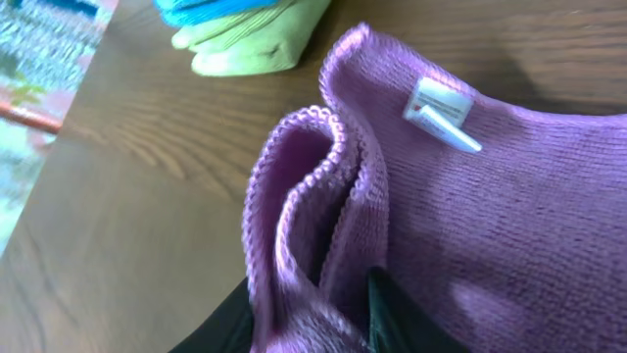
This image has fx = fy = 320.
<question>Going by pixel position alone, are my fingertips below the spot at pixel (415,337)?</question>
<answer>no</answer>
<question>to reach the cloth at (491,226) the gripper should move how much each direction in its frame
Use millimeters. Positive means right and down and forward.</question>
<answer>[69, -3, 30]</answer>
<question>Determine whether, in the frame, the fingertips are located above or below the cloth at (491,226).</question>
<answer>below</answer>
